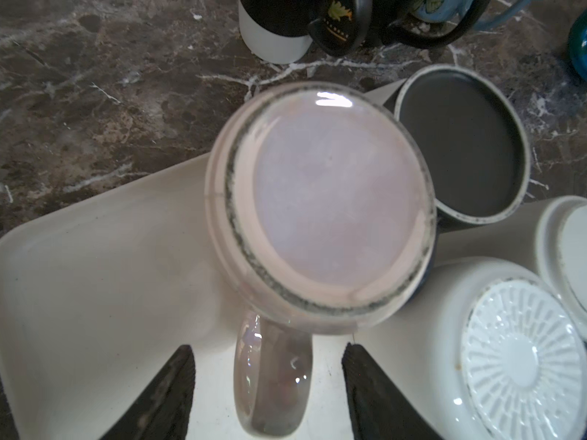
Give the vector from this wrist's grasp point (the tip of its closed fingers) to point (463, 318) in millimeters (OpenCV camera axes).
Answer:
(86, -9, 26)

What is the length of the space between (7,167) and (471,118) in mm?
288

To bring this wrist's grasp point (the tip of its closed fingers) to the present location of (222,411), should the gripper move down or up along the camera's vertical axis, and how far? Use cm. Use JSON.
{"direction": "down", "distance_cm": 6.8}

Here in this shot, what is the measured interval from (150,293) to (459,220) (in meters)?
0.183

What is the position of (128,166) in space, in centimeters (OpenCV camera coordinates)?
(-12.4, -3.7, 17.4)

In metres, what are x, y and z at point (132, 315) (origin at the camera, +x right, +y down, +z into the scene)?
(-0.107, 0.059, 0.154)

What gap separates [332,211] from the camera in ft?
0.266

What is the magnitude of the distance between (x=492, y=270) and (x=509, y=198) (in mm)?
33

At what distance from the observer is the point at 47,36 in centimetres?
17.4

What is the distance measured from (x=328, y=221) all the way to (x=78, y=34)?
251mm

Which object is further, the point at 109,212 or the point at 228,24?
the point at 228,24

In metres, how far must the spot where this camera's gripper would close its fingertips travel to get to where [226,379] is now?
0.093

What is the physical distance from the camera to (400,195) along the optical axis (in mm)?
89

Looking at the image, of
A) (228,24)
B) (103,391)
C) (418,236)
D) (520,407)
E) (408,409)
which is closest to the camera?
(408,409)

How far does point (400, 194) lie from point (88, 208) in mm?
185

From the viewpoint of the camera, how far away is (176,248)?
0.169 meters

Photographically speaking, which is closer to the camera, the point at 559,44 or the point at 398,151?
the point at 398,151

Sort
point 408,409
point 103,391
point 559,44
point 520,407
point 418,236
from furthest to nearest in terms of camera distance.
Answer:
point 559,44, point 103,391, point 520,407, point 418,236, point 408,409

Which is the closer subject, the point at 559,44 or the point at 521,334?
the point at 521,334

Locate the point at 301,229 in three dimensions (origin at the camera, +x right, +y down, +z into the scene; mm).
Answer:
(2, 3, 77)

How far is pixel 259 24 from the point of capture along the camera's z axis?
0.193 m

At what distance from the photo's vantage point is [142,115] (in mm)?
183

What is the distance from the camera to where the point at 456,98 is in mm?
136

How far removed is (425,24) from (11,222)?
1.367ft

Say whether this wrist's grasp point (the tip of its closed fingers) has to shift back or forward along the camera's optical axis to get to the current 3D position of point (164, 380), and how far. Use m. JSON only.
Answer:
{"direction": "back", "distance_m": 0.023}

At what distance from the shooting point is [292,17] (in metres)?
0.182

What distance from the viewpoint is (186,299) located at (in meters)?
0.165
